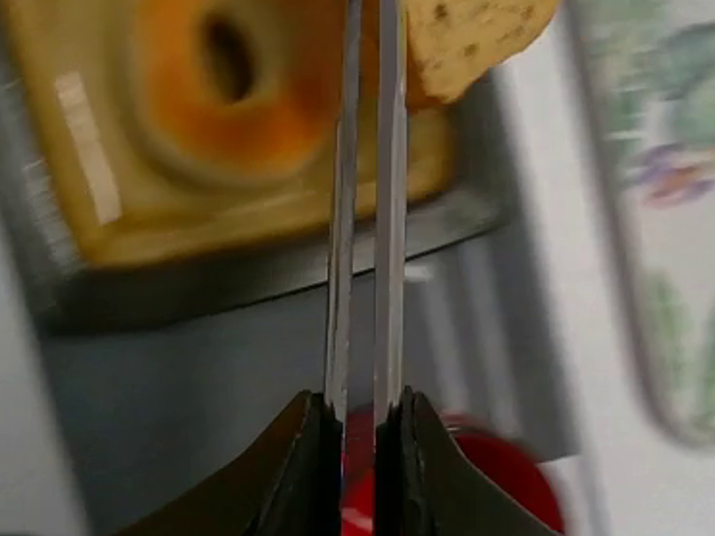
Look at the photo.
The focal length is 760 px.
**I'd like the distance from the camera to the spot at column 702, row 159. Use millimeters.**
352 millimeters

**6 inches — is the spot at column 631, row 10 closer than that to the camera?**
no

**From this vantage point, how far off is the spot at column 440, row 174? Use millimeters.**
316 millimeters

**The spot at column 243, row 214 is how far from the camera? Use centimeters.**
31.0 centimeters

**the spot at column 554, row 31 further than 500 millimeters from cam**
no

